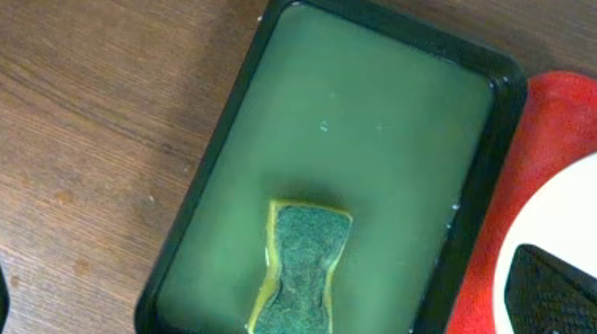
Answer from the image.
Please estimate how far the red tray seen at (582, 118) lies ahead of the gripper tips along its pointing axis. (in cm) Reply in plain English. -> Around 26.7 cm to go.
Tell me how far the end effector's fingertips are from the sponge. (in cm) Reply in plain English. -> Roughly 25.4 cm.
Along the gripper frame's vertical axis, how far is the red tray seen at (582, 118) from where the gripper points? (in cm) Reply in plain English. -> It's 11.1 cm down in the gripper's frame.
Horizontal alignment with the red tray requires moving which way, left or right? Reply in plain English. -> I'm going with right.
